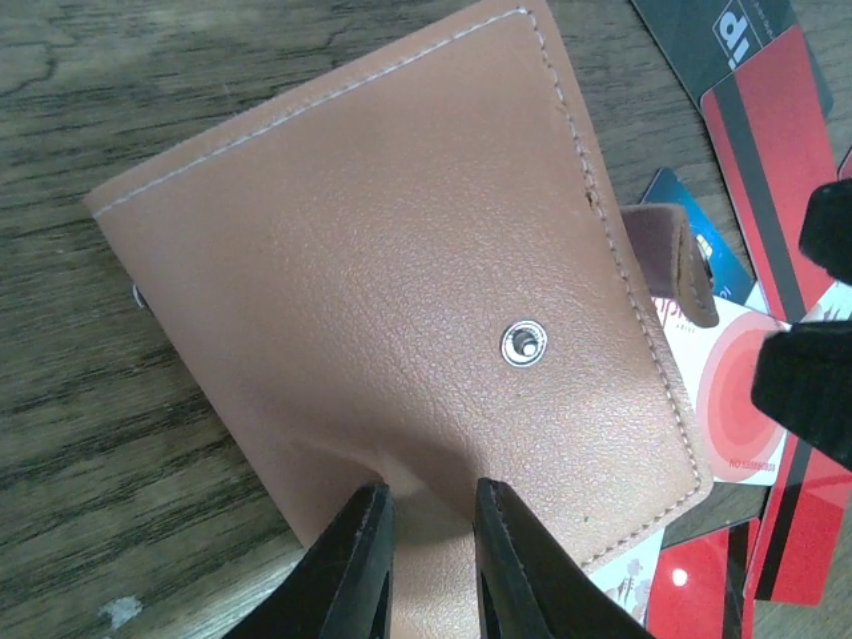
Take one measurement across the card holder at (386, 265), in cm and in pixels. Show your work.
True size ≈ 7.4 cm
Edges: (234, 437), (628, 239)
Apparent size = √((628 − 234)² + (437 − 239)²) = 441 px
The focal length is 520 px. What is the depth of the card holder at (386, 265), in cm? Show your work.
Distance = focal length × true size / apparent size = 520 × 7.4 / 441 = 8.7 cm
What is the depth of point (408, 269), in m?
0.081
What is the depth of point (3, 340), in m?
0.079
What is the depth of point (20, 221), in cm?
7.8
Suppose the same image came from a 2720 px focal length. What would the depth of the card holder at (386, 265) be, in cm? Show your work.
Distance = focal length × true size / apparent size = 2720 × 7.4 / 441 = 45.6 cm
